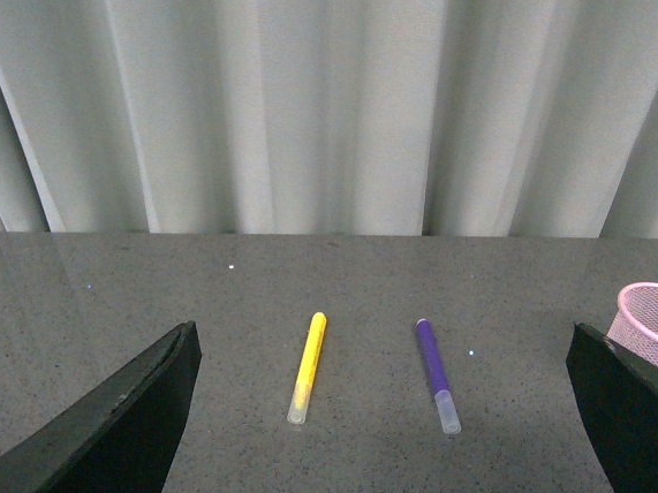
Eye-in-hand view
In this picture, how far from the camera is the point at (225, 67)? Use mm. Around 541 mm.
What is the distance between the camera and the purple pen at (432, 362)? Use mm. Estimated at 446 mm.
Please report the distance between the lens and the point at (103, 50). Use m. The camera is 0.540 m from the point at (103, 50).
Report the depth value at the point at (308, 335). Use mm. Looks like 487 mm.
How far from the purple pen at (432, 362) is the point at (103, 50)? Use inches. Around 20.1 in.
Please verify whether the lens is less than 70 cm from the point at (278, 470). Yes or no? Yes
